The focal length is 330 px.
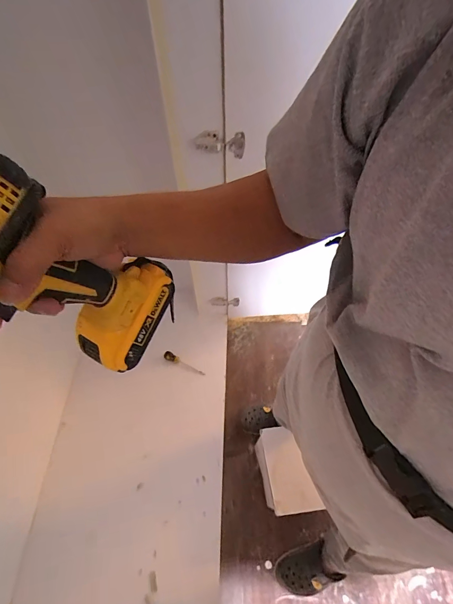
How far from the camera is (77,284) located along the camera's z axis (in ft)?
0.934

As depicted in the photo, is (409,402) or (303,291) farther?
(303,291)

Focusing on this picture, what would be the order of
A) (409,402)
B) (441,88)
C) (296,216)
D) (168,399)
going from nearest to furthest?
(441,88), (409,402), (296,216), (168,399)

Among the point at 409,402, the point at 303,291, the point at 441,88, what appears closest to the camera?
the point at 441,88

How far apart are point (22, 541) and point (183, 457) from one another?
1.673 feet

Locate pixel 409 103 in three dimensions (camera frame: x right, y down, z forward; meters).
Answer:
(0.099, -0.107, 0.177)

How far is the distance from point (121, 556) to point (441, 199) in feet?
4.026

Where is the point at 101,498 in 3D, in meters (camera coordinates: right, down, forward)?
(-0.404, 0.633, 1.058)

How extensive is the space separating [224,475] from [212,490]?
0.060m

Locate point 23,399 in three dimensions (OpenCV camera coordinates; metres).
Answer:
(-0.644, 0.308, 1.040)

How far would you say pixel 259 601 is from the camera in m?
0.945

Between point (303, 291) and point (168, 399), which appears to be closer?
point (168, 399)

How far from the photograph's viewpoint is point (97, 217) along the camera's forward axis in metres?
0.289

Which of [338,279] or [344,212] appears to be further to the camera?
[338,279]

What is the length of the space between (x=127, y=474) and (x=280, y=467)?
1.709 ft

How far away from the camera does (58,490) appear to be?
1050 millimetres

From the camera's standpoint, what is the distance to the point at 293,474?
867 millimetres

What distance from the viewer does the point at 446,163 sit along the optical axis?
170mm

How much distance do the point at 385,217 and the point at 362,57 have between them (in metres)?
0.093

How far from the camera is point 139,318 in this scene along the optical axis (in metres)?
0.327

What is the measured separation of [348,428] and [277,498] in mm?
707

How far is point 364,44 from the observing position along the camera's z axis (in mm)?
186

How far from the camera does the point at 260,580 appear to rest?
0.974 metres
